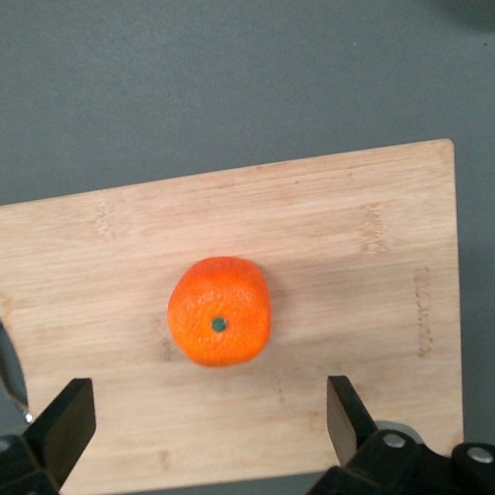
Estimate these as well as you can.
If arms enter from the left and right edges of the photo and the nearer arm always does the grasp, should the right arm take the board at pixel (348, 232)?
Answer: Yes.
Would cropping away the right half of this picture keep the part of the board at pixel (348, 232) in view?
Answer: No.
